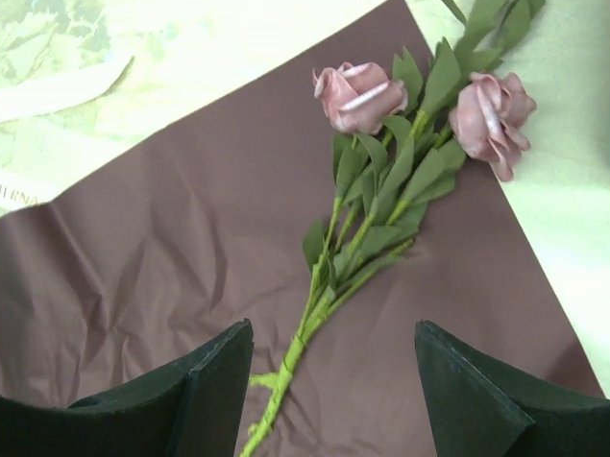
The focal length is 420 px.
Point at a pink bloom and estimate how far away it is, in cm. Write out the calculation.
Position in the image: (492, 111)
Edge pixels: (474, 157), (518, 78)
Span in the image = sqrt((518 - 474)^2 + (157 - 78)^2) = 90 px
True span: about 4.2 cm
Depth = focal length * true span / span in the image = 420 * 4.2 / 90 = 19.6 cm
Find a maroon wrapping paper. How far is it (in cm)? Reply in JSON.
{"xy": [109, 275], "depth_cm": 28.8}
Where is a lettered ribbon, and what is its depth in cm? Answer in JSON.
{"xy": [42, 96], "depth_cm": 30.9}
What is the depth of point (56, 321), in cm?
28.8
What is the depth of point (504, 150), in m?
0.20
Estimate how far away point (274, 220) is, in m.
0.26
